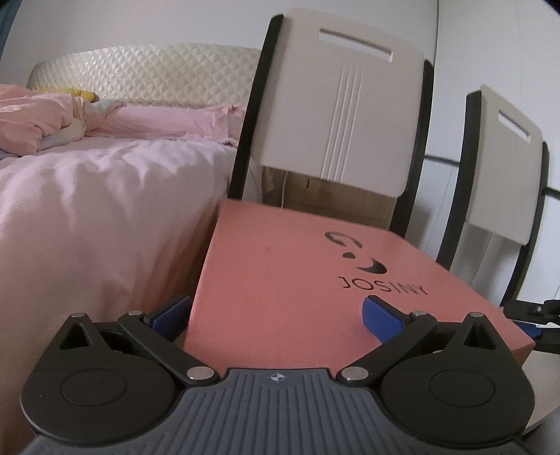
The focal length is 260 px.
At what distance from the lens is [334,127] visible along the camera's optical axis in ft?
1.403

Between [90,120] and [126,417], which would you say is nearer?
[126,417]

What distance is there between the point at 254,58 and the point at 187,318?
1257mm

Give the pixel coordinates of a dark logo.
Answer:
(349,255)

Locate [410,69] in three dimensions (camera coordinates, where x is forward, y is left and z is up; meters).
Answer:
(0.392, -0.261, 0.327)

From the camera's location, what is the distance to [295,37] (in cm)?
38.5

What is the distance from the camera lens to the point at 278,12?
39.55 inches

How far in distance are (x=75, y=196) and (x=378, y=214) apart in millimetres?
952

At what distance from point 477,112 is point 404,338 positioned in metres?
0.593

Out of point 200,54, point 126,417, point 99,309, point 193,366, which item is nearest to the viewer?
point 126,417

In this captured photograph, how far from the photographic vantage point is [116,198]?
0.189 m

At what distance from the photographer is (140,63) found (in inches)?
39.46

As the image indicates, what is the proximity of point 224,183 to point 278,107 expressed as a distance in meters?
0.164

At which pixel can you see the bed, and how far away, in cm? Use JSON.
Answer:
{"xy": [88, 196], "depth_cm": 16.4}

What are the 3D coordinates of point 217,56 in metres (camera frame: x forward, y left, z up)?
(1.014, 0.284, 0.848)

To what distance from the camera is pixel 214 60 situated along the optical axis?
3.340ft

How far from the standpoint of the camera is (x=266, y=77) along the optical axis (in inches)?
15.93

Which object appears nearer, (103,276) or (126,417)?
(126,417)

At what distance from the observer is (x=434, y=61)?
1061mm
